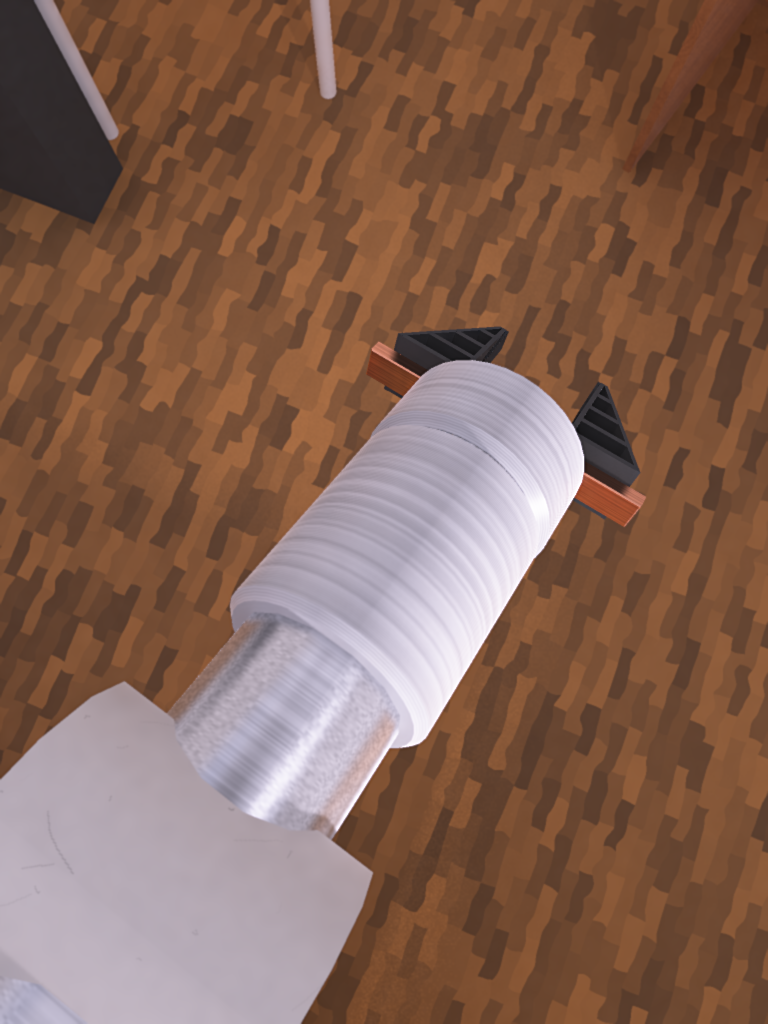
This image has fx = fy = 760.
> Please tell me the depth of the spot at 446,567 as seen from the camera. [inches]
8.4
> Tell me: the spot at 494,418 or the spot at 61,122, which is nearer the camera?
spot at 494,418
> which one is more distant the spot at 220,619 or the spot at 490,351
spot at 220,619
> How far away from the viewer does the spot at 564,309 sit (inches)?
48.9
> How far is the spot at 564,309 located from the spot at 220,619 (inches)?
29.0
> Say the depth of the spot at 310,146. [inches]
51.1
> How far is the spot at 61,122 to the spot at 490,351 (inches)?
41.7
